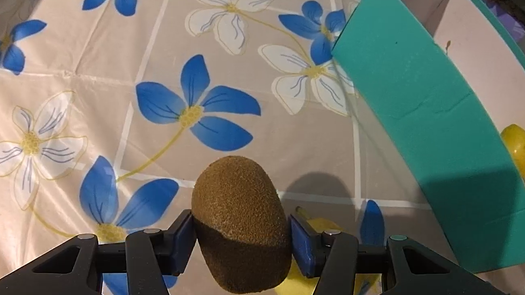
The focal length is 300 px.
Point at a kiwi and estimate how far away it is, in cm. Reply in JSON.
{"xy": [242, 228], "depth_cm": 11.8}
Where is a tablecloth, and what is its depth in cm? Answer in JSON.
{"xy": [86, 88], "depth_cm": 24.5}
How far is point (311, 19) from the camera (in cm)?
32.5
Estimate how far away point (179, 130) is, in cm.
24.4
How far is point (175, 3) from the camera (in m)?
0.304
